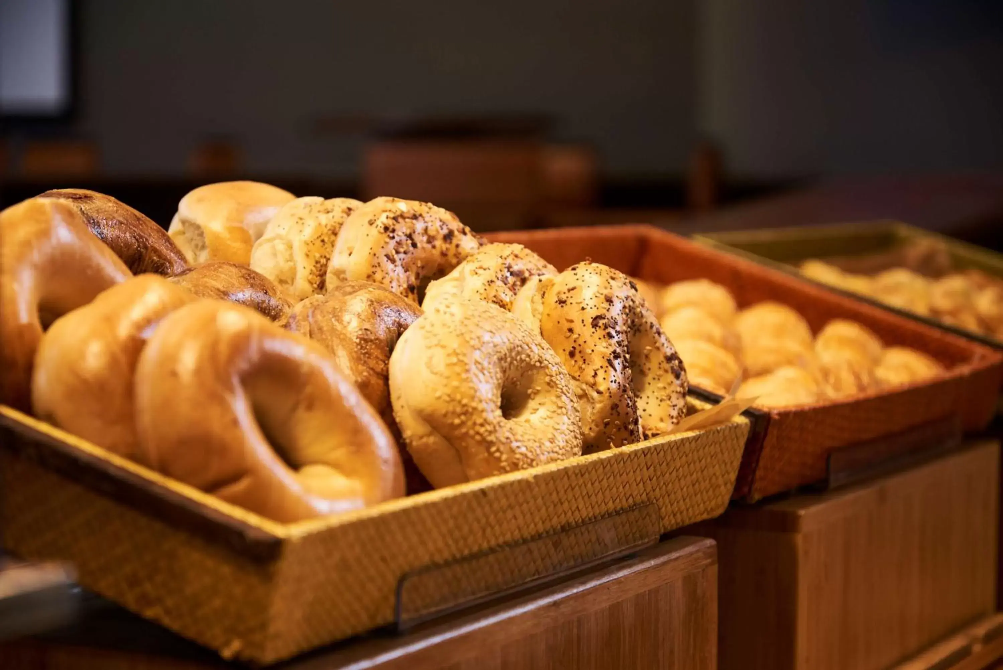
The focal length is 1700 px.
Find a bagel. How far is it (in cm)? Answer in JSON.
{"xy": [258, 417], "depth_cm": 65.3}
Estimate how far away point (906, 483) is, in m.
0.931
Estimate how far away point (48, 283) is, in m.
0.668
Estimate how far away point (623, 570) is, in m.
0.726
